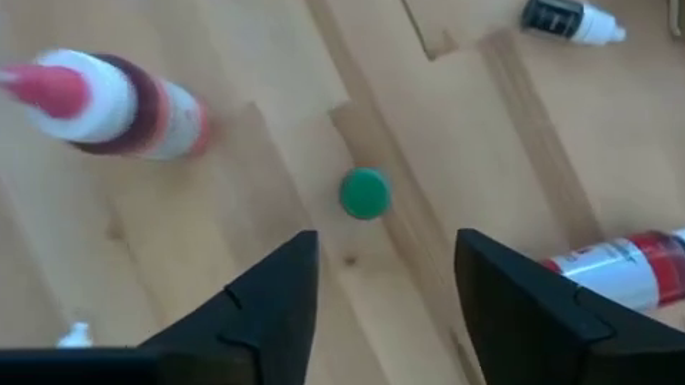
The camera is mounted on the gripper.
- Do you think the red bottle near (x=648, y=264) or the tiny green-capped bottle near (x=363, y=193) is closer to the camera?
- The tiny green-capped bottle
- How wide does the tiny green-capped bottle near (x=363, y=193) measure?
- 0.020 meters
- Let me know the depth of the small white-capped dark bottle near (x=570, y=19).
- 0.218 meters
